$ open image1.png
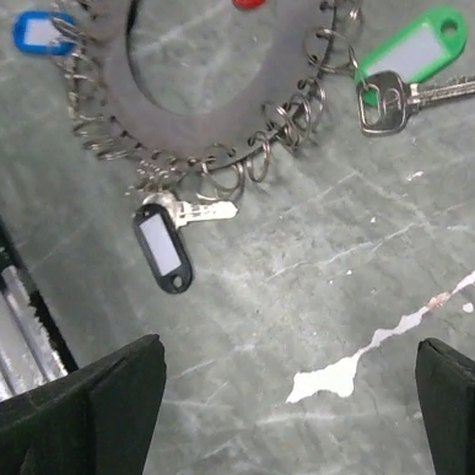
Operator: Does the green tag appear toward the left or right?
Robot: right
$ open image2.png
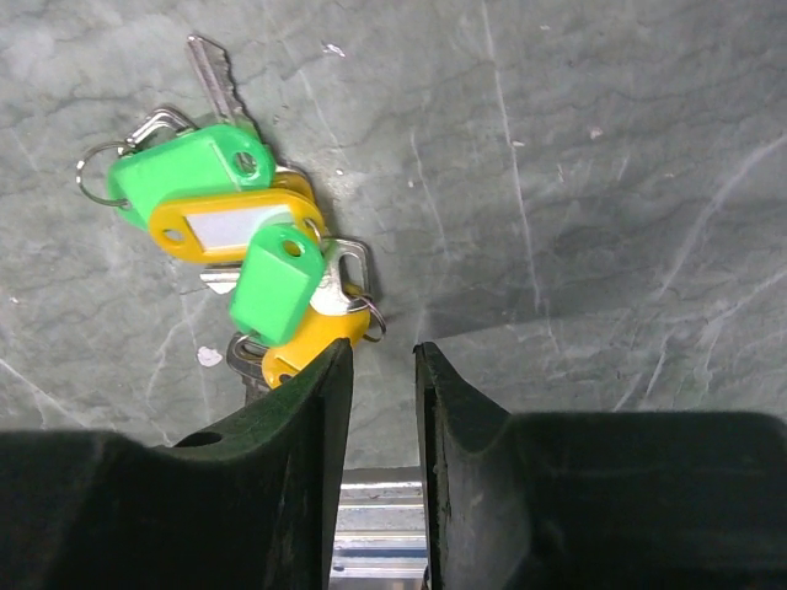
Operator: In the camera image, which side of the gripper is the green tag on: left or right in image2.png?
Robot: left
